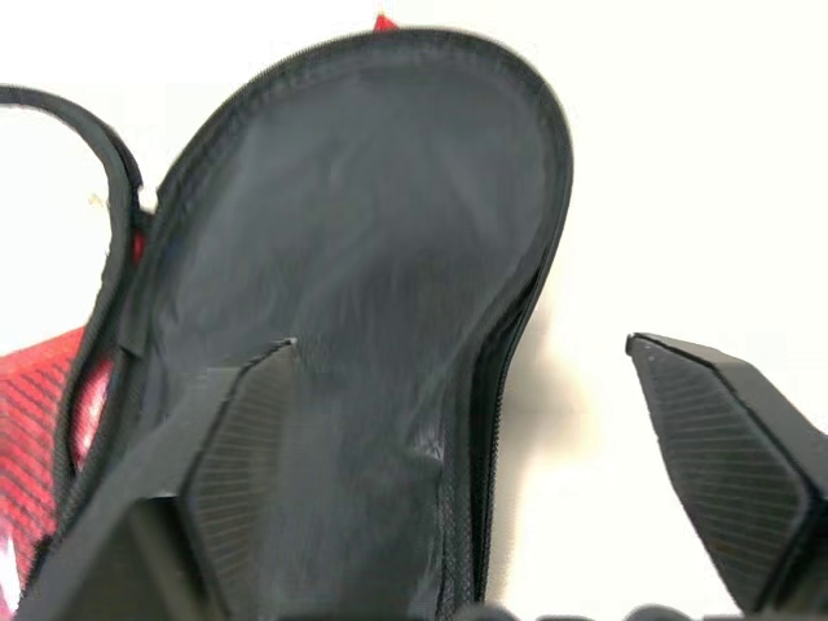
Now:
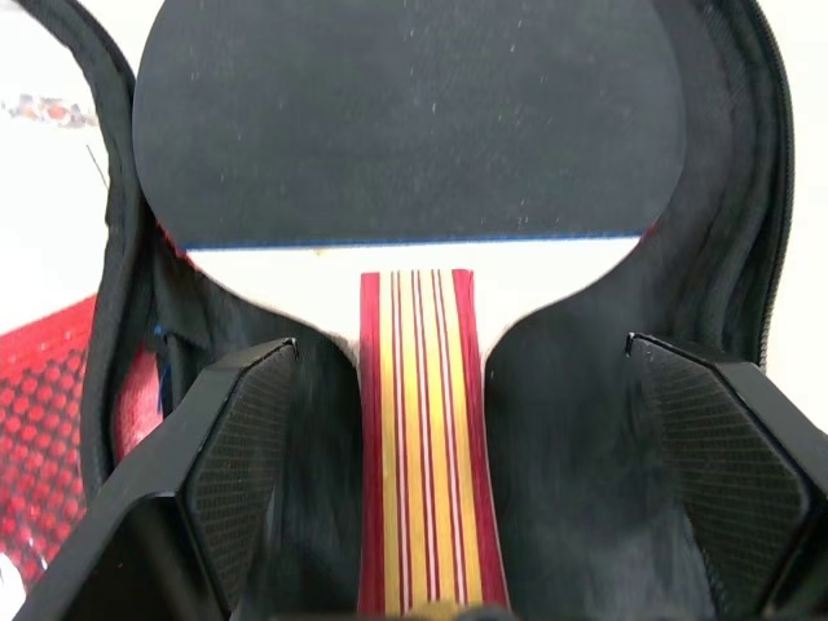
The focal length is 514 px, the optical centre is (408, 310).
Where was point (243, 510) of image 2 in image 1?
on the gripper
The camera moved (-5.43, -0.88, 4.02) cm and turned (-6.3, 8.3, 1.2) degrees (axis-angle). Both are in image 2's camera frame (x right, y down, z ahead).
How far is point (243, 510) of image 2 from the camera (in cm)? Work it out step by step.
Match in image 1: it moves with the camera, so can't triangulate
Estimated depth ~ 7.5 cm
